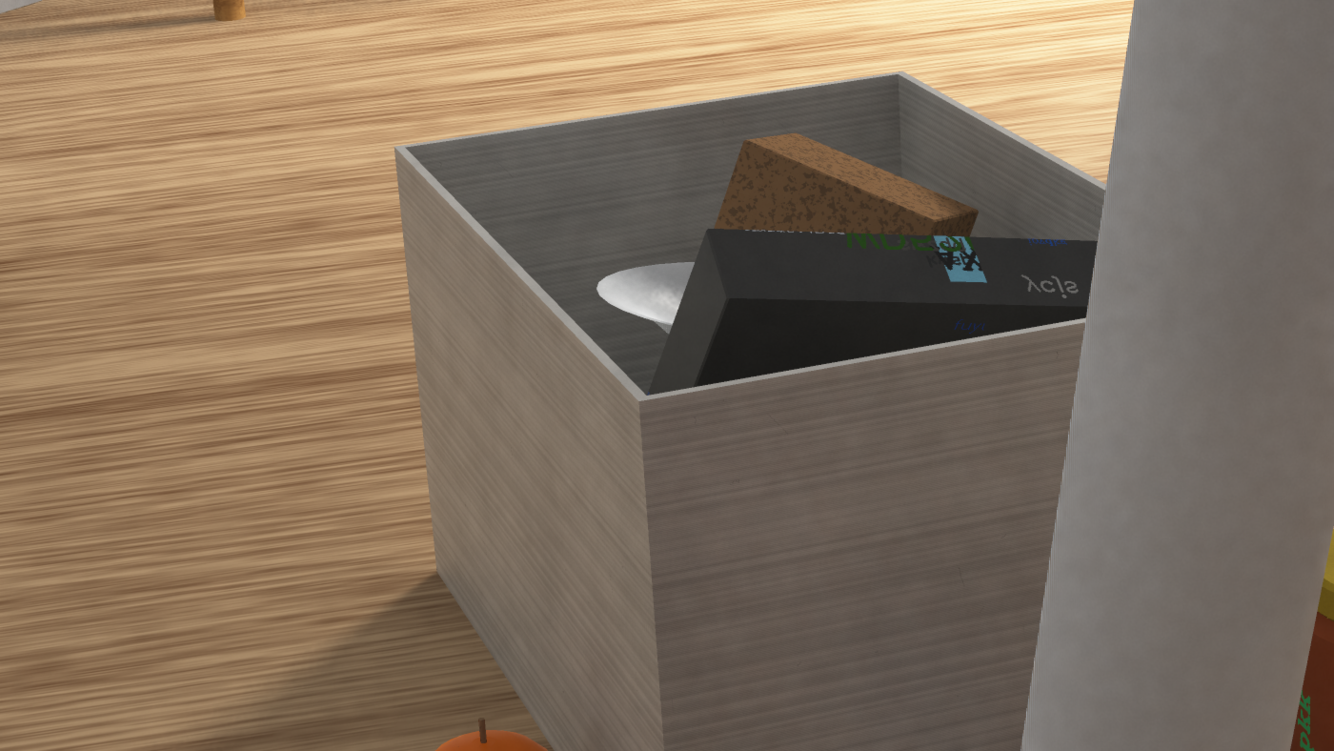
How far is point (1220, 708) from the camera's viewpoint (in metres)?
0.793

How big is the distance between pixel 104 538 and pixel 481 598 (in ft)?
0.865

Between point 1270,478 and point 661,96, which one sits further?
point 661,96

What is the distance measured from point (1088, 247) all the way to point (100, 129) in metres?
1.295

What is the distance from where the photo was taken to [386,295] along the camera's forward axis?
6.114ft

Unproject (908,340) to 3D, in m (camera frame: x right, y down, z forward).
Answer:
(0.096, -0.014, 1.148)

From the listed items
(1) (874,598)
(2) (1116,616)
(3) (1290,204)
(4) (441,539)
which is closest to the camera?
(3) (1290,204)

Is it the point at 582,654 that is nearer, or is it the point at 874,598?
the point at 874,598

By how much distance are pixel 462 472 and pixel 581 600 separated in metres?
0.198

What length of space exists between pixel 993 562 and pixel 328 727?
1.141 ft

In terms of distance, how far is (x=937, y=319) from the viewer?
44.97 inches

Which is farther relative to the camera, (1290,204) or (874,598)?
(874,598)

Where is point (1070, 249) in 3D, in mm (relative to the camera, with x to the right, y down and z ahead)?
(164, -51, 1178)

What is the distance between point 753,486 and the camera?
3.462 feet

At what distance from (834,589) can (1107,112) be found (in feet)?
3.764

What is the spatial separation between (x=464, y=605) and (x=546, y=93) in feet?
3.234

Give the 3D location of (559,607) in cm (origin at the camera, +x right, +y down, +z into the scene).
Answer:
(-4.4, 9.6, 120.2)

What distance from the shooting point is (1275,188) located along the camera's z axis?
0.731m

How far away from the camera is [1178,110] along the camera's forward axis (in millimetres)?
736

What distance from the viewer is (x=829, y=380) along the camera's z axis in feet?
3.450

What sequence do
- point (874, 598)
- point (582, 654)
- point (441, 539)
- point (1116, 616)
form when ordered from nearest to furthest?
1. point (1116, 616)
2. point (874, 598)
3. point (582, 654)
4. point (441, 539)

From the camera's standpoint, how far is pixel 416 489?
5.088 feet

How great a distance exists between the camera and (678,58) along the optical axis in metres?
2.402
